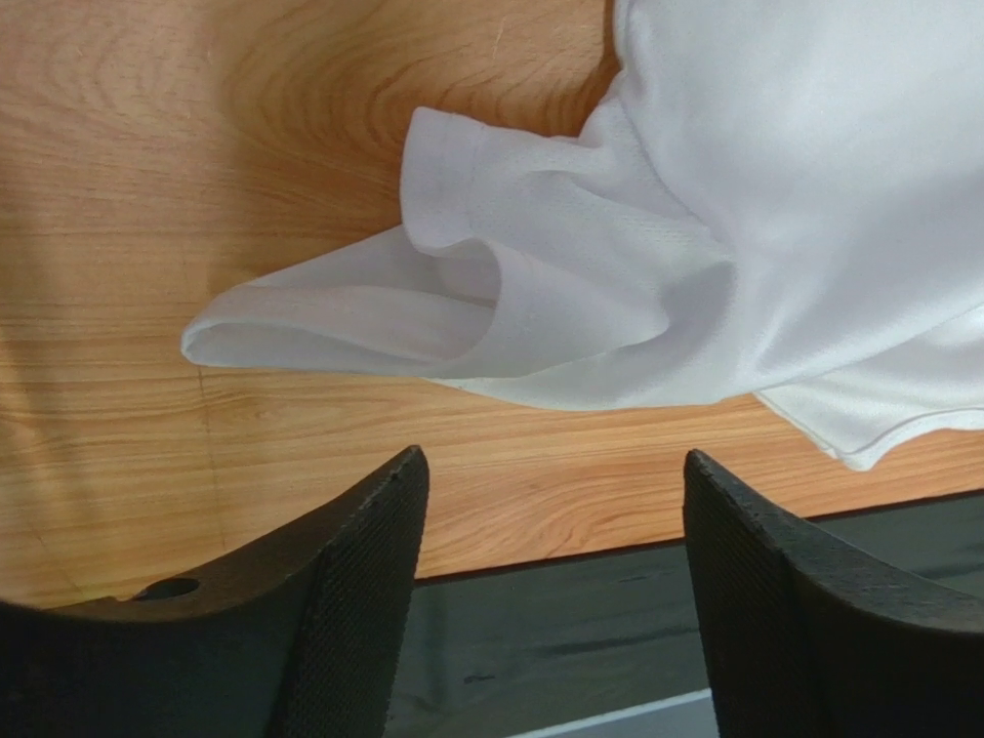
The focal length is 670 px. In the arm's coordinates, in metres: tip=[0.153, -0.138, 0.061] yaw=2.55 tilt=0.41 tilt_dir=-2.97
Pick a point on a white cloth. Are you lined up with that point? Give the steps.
White cloth: at (860, 221)
Spot straight below the gripper: (498, 336)
Error right in the picture: about 0.118 m
Error up in the picture: about 0.022 m
Picture right, in the arm's axes = (cos(yaw), sin(yaw)) = (cos(2.55), sin(2.55)) = (-0.830, 0.558)
Picture up, in the arm's axes = (-sin(yaw), cos(yaw)) = (-0.558, -0.830)
Move = error right * picture right + error up * picture up = 0.118 * (-0.830, 0.558) + 0.022 * (-0.558, -0.830) = (-0.110, 0.048) m
Target = tip + move = (0.153, -0.138) + (-0.110, 0.048) = (0.043, -0.090) m
Distance to move = sqrt((-0.110)^2 + 0.048^2) = 0.120 m
Lined up (within 0.02 m)? 0.120 >= 0.02, so no
